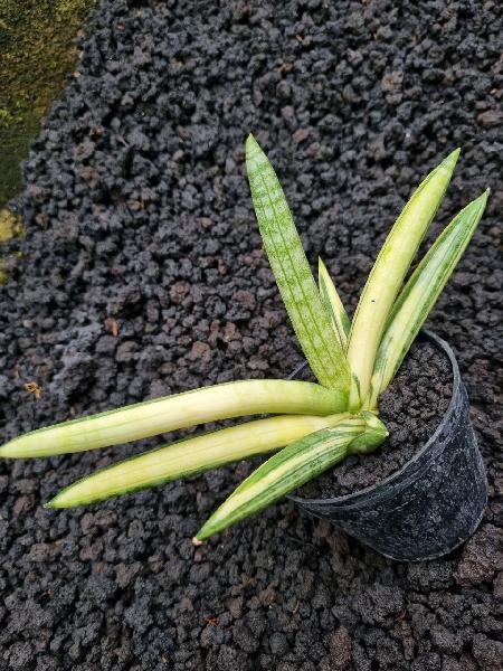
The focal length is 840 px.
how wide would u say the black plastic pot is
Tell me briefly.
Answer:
132 mm or so.
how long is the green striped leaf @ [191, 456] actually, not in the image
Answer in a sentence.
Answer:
It measures roughly 167 mm.
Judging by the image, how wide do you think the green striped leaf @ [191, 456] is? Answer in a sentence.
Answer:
I'd estimate 18 mm.
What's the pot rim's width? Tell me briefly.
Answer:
About 97 mm across.
